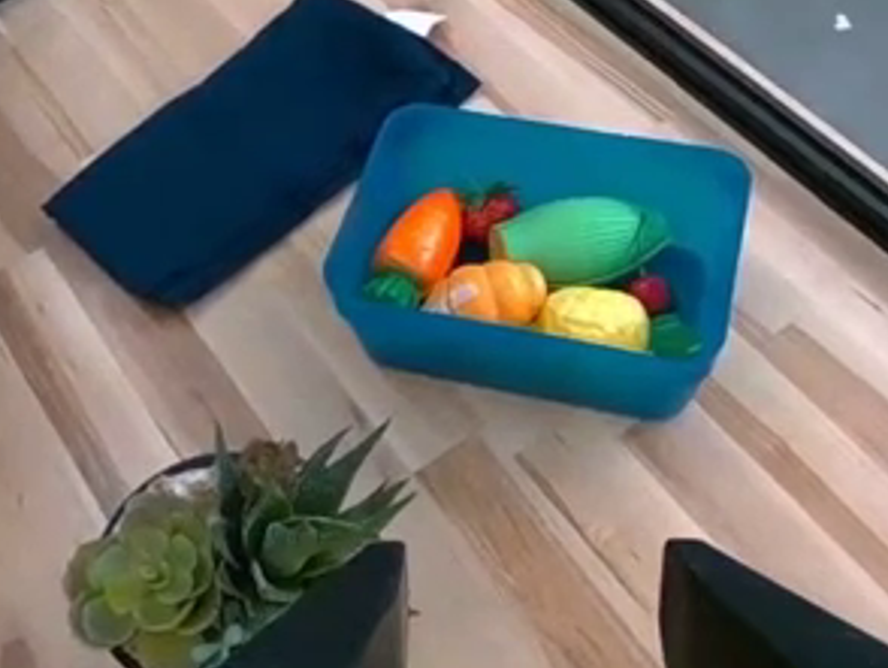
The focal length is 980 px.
which nearer the dark blue cloth vs the toy produce @ column 490, row 291: The toy produce
the dark blue cloth actual length: 23 centimetres
the toy produce @ column 490, row 291 ↔ the dark blue cloth @ column 243, row 155 distance: 20 centimetres
